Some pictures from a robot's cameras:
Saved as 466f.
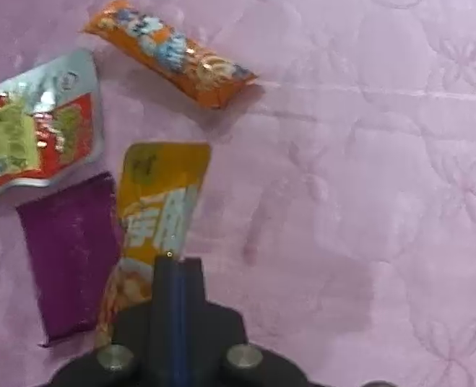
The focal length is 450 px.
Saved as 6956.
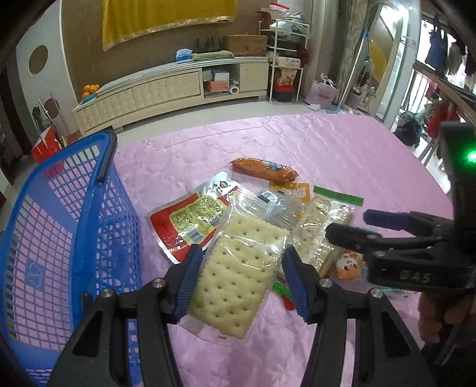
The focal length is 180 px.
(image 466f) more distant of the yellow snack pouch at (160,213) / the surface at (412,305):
surface at (412,305)
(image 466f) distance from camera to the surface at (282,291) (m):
0.179
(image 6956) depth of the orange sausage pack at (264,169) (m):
0.269
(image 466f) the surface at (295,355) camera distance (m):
0.167
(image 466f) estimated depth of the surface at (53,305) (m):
0.184
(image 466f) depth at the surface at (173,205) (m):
0.134
